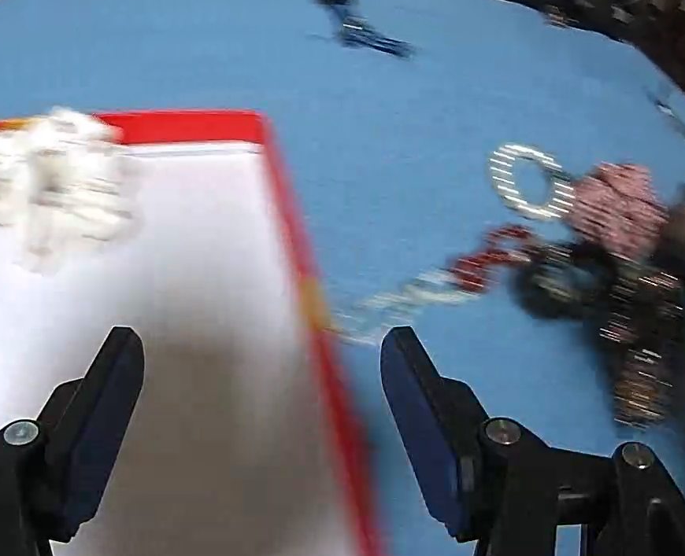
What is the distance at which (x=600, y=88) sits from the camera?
1.507 ft

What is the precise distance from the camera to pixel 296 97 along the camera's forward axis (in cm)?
32.8

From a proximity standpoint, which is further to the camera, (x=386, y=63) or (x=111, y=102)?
(x=386, y=63)

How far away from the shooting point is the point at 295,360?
0.665ft

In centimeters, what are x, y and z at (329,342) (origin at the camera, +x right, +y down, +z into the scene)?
(-0.5, 2.5, 18.4)

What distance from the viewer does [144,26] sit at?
14.19 inches

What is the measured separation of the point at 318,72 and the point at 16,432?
0.35 meters

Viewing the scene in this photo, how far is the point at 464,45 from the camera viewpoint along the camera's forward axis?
0.44m

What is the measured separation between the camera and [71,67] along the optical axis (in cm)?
30.8

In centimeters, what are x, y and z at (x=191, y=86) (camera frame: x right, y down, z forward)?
(-10.6, -13.7, 31.4)

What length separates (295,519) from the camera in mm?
163

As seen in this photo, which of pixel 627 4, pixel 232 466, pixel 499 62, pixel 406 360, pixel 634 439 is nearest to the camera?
pixel 406 360

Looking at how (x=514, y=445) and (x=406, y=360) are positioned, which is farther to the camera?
(x=406, y=360)

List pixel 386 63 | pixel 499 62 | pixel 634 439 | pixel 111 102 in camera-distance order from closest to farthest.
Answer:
pixel 634 439, pixel 111 102, pixel 386 63, pixel 499 62

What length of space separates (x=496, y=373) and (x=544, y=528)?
169mm

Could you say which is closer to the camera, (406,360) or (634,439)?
(406,360)

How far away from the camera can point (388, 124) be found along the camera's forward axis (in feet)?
1.07

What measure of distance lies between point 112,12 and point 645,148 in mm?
539

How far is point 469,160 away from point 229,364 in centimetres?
21.8

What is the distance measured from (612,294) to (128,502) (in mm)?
243

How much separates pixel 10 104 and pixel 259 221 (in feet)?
0.71

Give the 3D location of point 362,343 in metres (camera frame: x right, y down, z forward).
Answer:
(0.009, 0.030, 0.220)

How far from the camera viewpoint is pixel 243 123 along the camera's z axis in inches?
10.13
